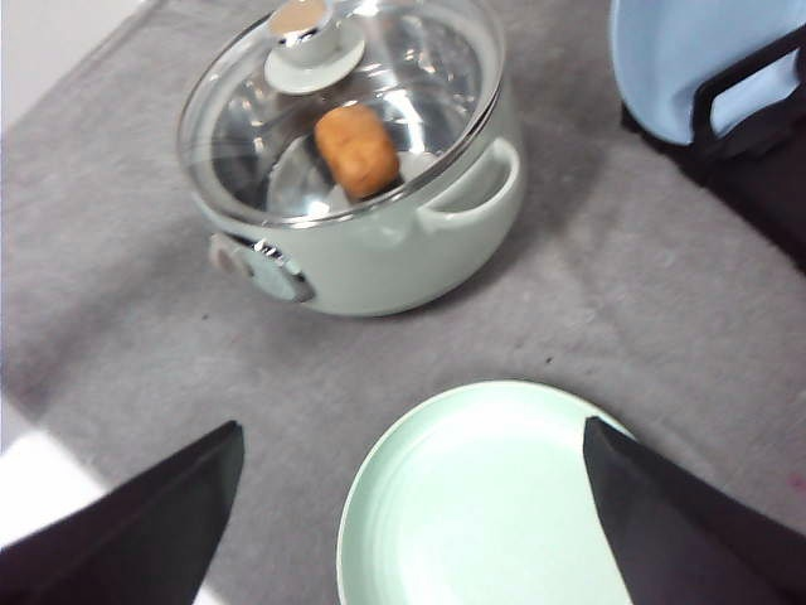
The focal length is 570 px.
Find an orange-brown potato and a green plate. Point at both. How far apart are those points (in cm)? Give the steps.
Orange-brown potato: at (354, 144), depth ≈ 42.8 cm
Green plate: at (469, 509), depth ≈ 36.3 cm
Offset across the image ≈ 26.3 cm
Depth offset = 42.8 − 36.3 = 6.5 cm
Straight-line distance = √(offset across the image² + depth offset²) = √(26.3² + 6.5²) = 27.1 cm
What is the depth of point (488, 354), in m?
0.421
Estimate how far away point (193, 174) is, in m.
0.392
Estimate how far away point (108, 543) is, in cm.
7.8
